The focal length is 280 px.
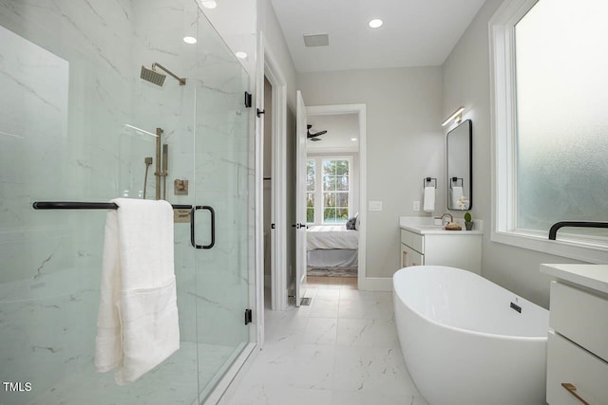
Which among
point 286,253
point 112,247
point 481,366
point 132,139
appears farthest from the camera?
point 286,253

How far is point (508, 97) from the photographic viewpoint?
210 centimetres

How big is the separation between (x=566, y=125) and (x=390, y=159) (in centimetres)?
191

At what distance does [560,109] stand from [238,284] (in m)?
2.24

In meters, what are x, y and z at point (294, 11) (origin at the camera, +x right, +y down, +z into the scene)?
(-0.08, -1.69, 2.46)

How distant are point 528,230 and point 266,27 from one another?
246 cm

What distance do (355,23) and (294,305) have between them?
2.84m

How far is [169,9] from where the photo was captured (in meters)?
1.65

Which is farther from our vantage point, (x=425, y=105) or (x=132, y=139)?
(x=425, y=105)

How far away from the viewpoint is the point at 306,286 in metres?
3.50

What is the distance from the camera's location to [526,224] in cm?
192

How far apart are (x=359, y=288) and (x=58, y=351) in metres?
2.88

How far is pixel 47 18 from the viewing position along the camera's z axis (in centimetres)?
113

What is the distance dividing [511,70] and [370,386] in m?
2.41

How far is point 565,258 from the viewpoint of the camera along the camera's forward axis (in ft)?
4.83

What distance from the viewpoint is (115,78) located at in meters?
1.46

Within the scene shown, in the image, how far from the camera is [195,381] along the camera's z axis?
4.53 ft

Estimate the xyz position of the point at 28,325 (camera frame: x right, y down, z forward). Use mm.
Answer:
(-1004, 449, 1012)

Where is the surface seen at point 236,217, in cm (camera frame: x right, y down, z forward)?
(-46, 10, 189)

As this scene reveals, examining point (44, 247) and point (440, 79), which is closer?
point (44, 247)

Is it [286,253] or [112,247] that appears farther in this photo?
[286,253]

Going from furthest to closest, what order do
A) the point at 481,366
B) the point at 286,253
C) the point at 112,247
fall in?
the point at 286,253
the point at 481,366
the point at 112,247

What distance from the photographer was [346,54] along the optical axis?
10.3 feet
